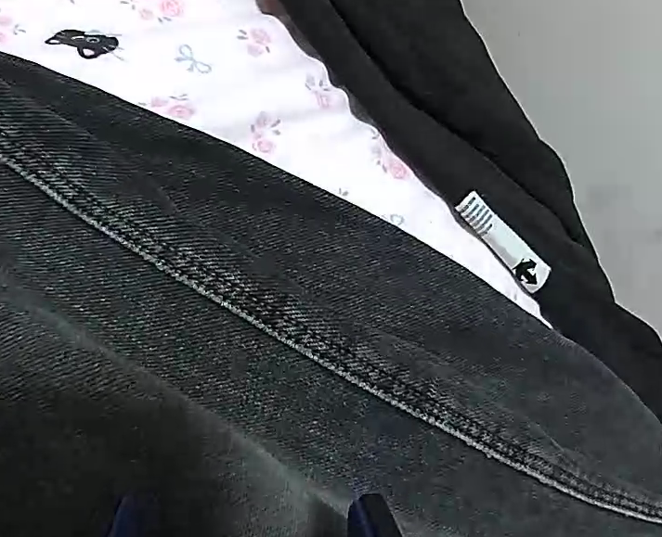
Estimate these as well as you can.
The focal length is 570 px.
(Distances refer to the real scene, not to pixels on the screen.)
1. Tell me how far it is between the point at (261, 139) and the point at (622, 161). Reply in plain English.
863 millimetres or so.
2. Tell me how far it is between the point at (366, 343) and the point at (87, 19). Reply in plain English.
208 millimetres or so.
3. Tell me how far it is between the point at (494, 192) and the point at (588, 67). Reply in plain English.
800 millimetres or so.
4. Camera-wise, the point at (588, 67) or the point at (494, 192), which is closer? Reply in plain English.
That would be the point at (494, 192).
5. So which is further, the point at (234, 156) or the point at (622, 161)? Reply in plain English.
The point at (622, 161) is farther.
